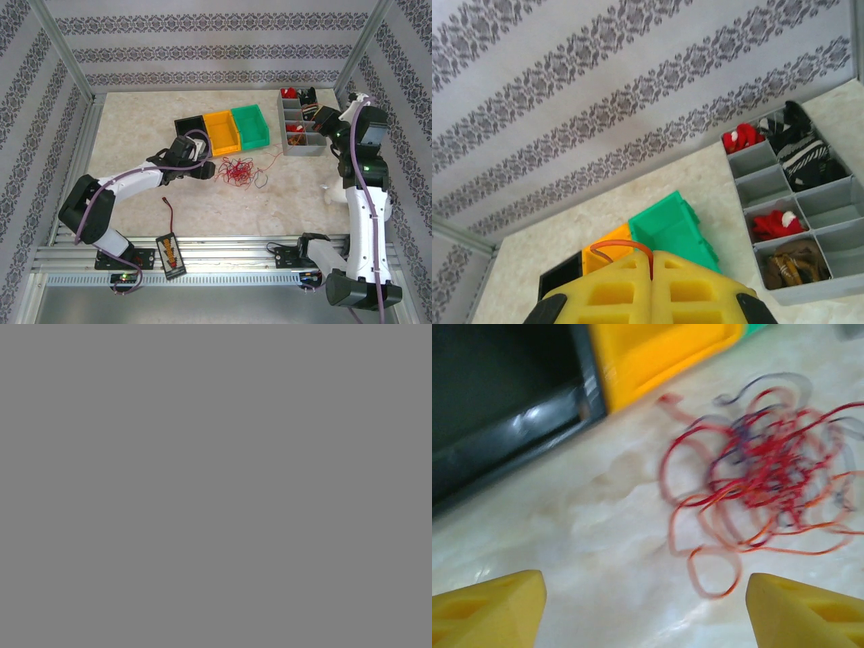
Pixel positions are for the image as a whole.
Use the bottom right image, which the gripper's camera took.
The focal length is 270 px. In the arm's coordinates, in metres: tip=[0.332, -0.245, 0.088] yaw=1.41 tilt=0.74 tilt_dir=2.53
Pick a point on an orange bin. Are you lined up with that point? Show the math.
Orange bin: at (655, 358)
Going straight down, the gripper lands at: (600, 566)
Error right in the picture ≈ 0.018 m
Error up in the picture ≈ 0.118 m
Picture right, in the arm's axes = (cos(yaw), sin(yaw)) = (cos(1.41), sin(1.41)) = (0.160, 0.987)
Picture up, in the arm's axes = (-sin(yaw), cos(yaw)) = (-0.987, 0.160)
Move = error right * picture right + error up * picture up = 0.018 * (0.160, 0.987) + 0.118 * (-0.987, 0.160) = (-0.114, 0.037) m
Goal = tip + move = (0.332, -0.245) + (-0.114, 0.037) = (0.218, -0.208) m
Distance to move = sqrt((-0.114)^2 + 0.037^2) = 0.120 m
Lined up (within 0.02 m)? 0.120 >= 0.02, so no
